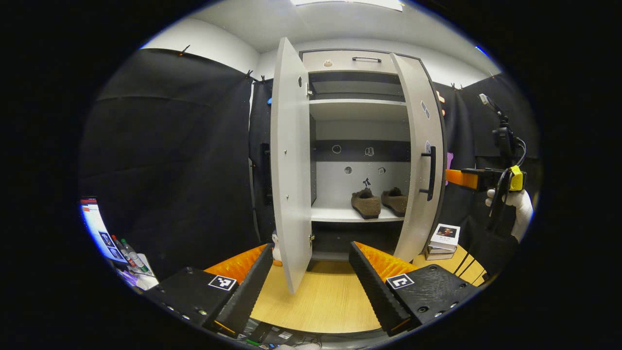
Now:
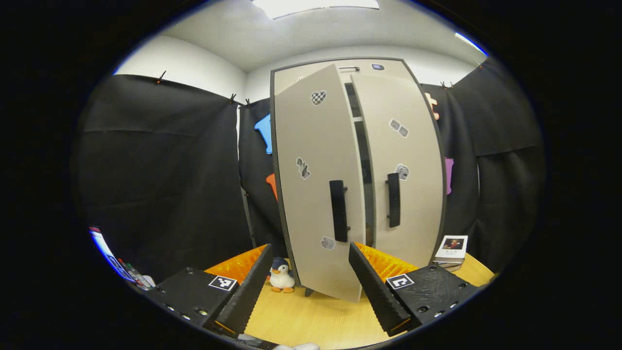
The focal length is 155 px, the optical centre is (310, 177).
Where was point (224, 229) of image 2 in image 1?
[228, 198]
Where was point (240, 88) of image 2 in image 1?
[254, 66]
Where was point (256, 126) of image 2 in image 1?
[269, 101]
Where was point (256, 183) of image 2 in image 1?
[262, 154]
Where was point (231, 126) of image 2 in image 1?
[244, 99]
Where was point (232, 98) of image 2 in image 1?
[248, 74]
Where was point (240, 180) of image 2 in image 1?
[249, 150]
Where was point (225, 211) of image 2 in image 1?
[230, 180]
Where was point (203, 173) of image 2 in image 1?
[214, 141]
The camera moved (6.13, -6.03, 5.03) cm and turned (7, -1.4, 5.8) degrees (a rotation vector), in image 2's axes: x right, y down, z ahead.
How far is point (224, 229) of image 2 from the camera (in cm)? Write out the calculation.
Match in image 1: (228, 198)
Lens distortion: too large to triangulate
Estimated depth ≈ 86.3 cm
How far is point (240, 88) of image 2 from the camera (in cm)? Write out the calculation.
Match in image 1: (254, 66)
Lens distortion: too large to triangulate
Estimated depth ≈ 149.6 cm
